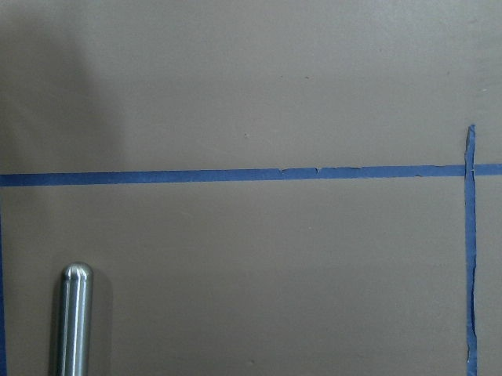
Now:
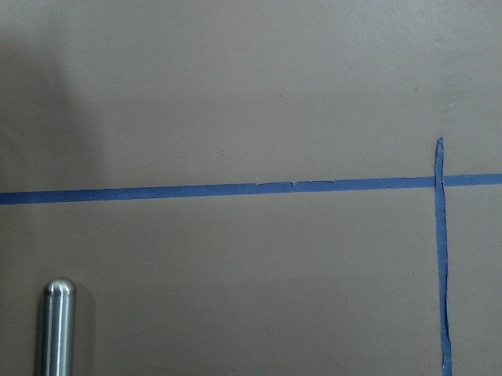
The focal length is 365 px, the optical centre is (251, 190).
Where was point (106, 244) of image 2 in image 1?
[124, 229]
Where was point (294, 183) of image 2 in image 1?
[319, 169]
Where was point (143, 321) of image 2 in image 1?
[162, 308]
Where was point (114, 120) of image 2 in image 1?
[133, 100]
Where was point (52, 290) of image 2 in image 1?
[70, 274]
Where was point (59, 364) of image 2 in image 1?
[76, 350]
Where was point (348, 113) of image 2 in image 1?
[377, 97]
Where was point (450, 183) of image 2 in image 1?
[481, 172]
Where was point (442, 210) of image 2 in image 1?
[472, 200]
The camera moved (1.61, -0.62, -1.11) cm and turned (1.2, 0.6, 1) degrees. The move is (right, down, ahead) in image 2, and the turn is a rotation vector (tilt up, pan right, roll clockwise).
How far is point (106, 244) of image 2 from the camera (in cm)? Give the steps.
In image 1: (124, 229)
Lens distortion: small
Without the rotation = (124, 229) rotated by (-1.2, -0.6, -1) degrees = (120, 239)
Disparity in x = 120 - 106 = 14 px
Pixels from centre = 120 - 251 = -131 px
Depth = (focal length × move right - pixels from centre × move ahead) / disparity = (365 × 1.61 - (-131) × (-1.11)) / 14 = (587.65 - 145.41) / 14 = 442.24 / 14 = 31.6 cm
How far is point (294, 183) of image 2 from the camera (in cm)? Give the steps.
In image 1: (319, 169)
Lens distortion: small
Without the rotation = (319, 169) rotated by (-1.2, -0.6, -1) degrees = (315, 176)
Disparity in x = 315 - 294 = 21 px
Pixels from centre = 315 - 251 = 64 px
Depth = (focal length × move right - pixels from centre × move ahead) / disparity = (365 × 1.61 - 64 × (-1.11)) / 21 = (587.65 - (-71.04)) / 21 = 658.69 / 21 = 31.4 cm
